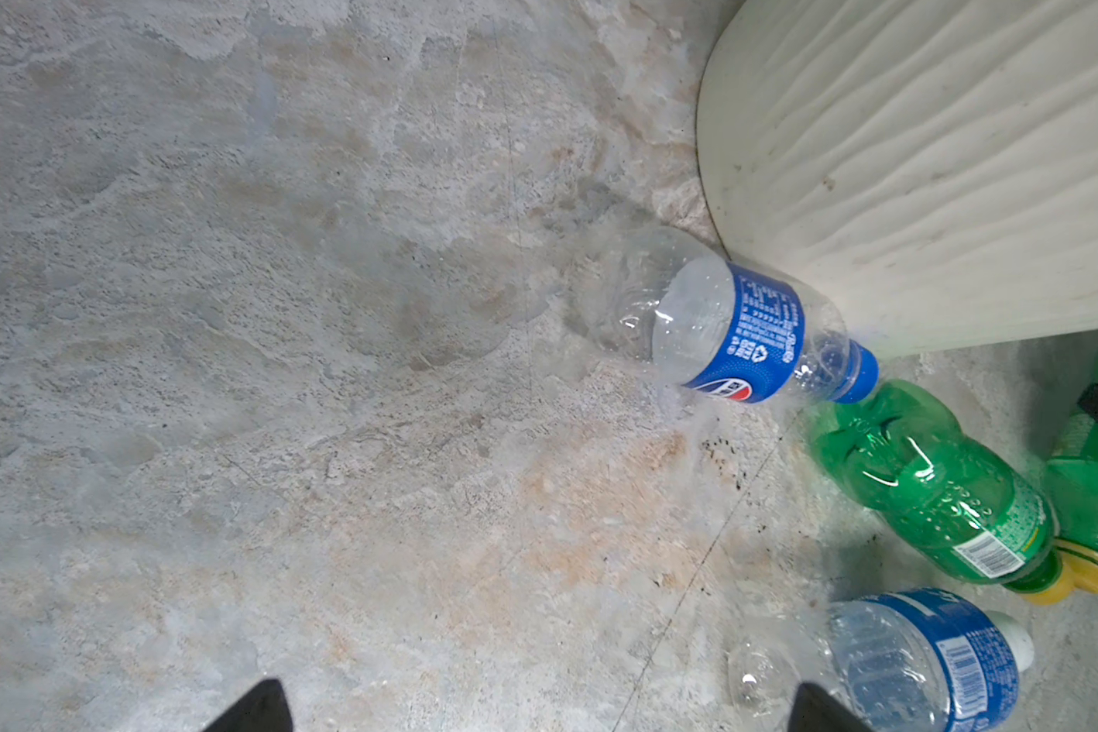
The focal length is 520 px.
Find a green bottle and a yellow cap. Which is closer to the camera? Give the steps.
Green bottle: at (954, 500), depth ≈ 25.3 cm
Yellow cap: at (1093, 568), depth ≈ 29.2 cm
Depths: 25.3 < 29.2
Answer: green bottle
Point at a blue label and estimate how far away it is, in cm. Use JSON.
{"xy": [753, 365], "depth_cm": 22.5}
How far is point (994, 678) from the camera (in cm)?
23.6
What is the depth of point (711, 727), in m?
0.257
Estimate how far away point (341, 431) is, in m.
0.216
